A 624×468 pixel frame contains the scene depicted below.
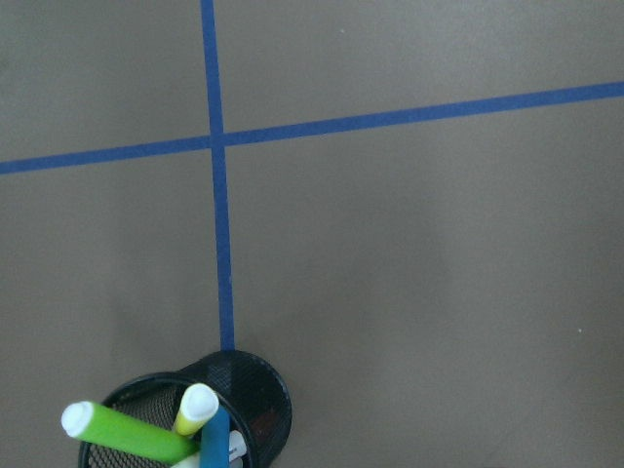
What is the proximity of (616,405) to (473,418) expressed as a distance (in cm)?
8.4

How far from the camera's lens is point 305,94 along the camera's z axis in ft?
1.009

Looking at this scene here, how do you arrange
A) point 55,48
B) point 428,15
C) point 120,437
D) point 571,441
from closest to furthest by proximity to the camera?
point 120,437 < point 571,441 < point 428,15 < point 55,48

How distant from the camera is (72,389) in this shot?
1.018ft

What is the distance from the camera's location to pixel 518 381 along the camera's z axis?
27.4 cm

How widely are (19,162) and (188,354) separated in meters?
0.190

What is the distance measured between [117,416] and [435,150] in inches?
9.15

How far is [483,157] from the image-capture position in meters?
0.289

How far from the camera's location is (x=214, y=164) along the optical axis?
0.311 metres

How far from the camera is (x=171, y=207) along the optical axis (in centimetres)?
31.3

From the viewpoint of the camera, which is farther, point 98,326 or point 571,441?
point 98,326

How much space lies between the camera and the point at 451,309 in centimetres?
28.3

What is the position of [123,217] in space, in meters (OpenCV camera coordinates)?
(-0.133, -0.010, 0.316)

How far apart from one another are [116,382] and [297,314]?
13.4cm

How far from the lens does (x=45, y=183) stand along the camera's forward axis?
0.327 m

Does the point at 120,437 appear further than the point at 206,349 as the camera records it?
No

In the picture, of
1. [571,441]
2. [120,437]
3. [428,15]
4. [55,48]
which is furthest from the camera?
[55,48]

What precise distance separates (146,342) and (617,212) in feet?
1.031

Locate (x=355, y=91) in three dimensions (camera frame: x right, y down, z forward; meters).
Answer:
(0.029, -0.095, 0.303)

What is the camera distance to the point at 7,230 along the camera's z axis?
327 millimetres

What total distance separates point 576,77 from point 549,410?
0.209m

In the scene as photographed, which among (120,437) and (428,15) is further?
(428,15)

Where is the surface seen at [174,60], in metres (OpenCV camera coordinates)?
(-0.099, -0.123, 0.322)
